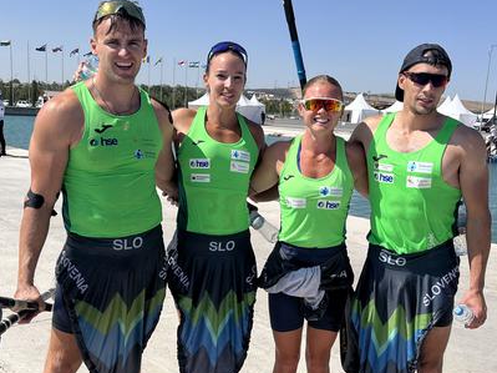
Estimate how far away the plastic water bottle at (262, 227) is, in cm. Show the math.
Opposite edges: (250, 215), (277, 239)
True size ≈ 18.1 cm
Size in pixels = √((277 - 250)² + (239 - 215)²) = 36 px
Focal length ≈ 640 px
Depth = focal length · true size / size in pixels = 640 · 18.1 / 36 = 321.8 cm
